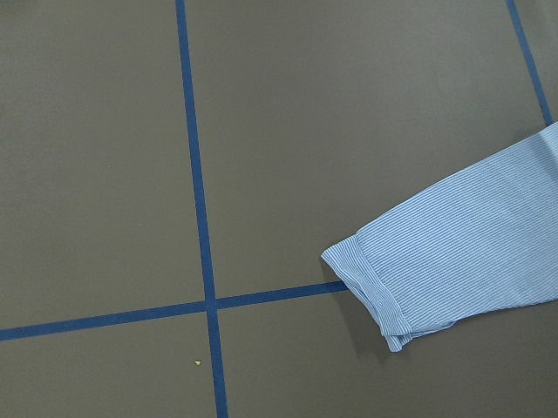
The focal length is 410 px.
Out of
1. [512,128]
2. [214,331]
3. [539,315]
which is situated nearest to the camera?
[214,331]

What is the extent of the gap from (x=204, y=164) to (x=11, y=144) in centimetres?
19.3

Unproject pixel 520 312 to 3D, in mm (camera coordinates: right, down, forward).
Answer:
(243, 101, 407)

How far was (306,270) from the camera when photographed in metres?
0.400

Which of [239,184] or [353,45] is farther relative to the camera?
[353,45]

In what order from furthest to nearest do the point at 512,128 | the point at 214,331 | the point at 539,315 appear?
the point at 512,128
the point at 539,315
the point at 214,331

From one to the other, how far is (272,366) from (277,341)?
0.022 metres

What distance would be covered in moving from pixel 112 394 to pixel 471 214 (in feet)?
1.278

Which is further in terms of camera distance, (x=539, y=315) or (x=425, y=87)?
(x=425, y=87)

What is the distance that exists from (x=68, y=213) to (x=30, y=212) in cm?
3.6

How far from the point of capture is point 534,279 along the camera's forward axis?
0.413 m

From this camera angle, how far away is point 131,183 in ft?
1.332

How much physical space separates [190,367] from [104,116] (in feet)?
0.874

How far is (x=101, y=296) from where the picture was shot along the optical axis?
1.245 ft

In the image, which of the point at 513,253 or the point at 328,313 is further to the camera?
the point at 513,253

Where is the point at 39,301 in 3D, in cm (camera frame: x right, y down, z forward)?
(-22.2, 8.4, 37.4)

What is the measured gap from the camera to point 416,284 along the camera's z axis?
0.402m

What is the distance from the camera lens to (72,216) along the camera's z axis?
0.394m

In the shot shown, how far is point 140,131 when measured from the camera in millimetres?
419

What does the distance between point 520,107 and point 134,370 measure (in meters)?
0.492

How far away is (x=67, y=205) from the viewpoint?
39.6 cm

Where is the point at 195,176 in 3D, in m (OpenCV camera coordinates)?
(-0.085, -0.036, 0.413)

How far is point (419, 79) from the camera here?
0.458 metres
